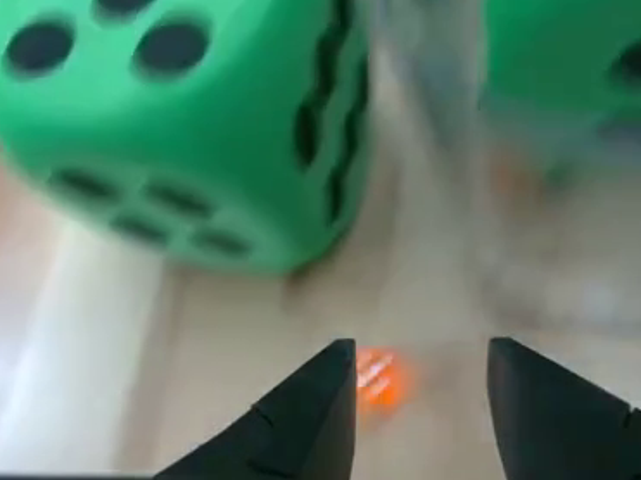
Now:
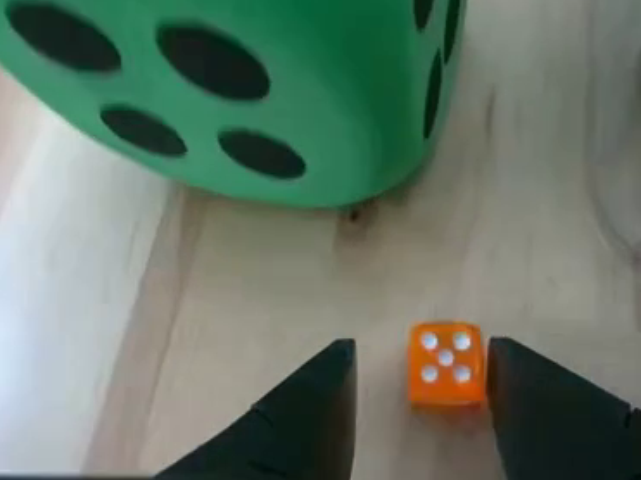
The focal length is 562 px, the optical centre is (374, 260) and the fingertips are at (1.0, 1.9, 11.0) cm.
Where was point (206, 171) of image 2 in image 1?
[184, 252]
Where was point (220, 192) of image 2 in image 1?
[196, 265]
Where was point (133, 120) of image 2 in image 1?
[132, 227]
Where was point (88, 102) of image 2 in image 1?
[104, 219]
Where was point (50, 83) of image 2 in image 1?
[80, 209]
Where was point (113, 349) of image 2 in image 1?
[129, 381]
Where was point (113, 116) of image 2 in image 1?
[119, 226]
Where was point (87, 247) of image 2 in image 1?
[106, 308]
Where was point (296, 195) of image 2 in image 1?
[248, 267]
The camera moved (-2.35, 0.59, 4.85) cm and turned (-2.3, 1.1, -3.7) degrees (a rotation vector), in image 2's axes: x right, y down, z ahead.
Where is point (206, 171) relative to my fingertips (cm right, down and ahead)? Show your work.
Same point in image 1: (184, 252)
Lens distortion: small
Corrected for the turn = (184, 252) rotated by (2.3, -1.1, 3.7) degrees = (173, 217)
Parallax in y = 217 - 171 = 46 px
Pixels from centre = 217 - 260 = -43 px
Depth = (focal length * move down - pixels from centre * move ahead) / parallax = (562 * 0.59 - (-43) * 4.85) / 46 = (331.58 - (-208.55)) / 46 = 540.13 / 46 = 11.7 cm
Right of the camera = (x - centre x) * depth / focal length = (206 - 374) * 11.7 / 562 = -3.5 cm
Down from the camera = (y - centre y) * depth / focal length = (171 - 260) * 11.7 / 562 = -1.9 cm
Offset = (right, down, depth) - fingertips = (-3.5, -1.9, 11.7) - (1.0, 1.9, 11.0) = (-4.5, -3.8, 0.7) cm
Between the fingers? no
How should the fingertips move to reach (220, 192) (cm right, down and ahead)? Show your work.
Same point in image 1: (196, 265)
Lens distortion: small
Corrected for the turn = (196, 265) rotated by (2.3, -1.1, 3.7) degrees = (185, 230)
Parallax in y = 230 - 192 = 38 px
Pixels from centre = 230 - 260 = -30 px
Depth = (focal length * move down - pixels from centre * move ahead) / parallax = (562 * 0.59 - (-30) * 4.85) / 38 = (331.58 - (-145.5)) / 38 = 477.08 / 38 = 12.6 cm
Right of the camera = (x - centre x) * depth / focal length = (220 - 374) * 12.6 / 562 = -3.5 cm
Down from the camera = (y - centre y) * depth / focal length = (192 - 260) * 12.6 / 562 = -1.5 cm
Offset = (right, down, depth) - fingertips = (-3.5, -1.5, 12.6) - (1.0, 1.9, 11.0) = (-4.5, -3.4, 1.6) cm
Between the fingers? no
